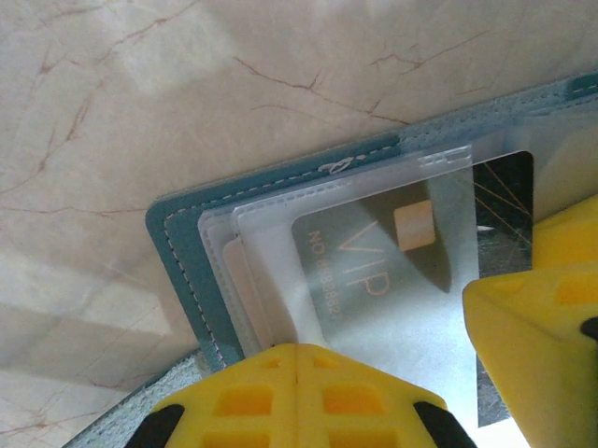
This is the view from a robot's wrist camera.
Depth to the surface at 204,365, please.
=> That's 9.6 cm.
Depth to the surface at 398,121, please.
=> That's 8.3 cm.
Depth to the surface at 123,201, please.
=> That's 7.8 cm.
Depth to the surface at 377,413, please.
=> That's 6.7 cm.
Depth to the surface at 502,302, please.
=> That's 6.6 cm.
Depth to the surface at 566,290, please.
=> That's 6.3 cm.
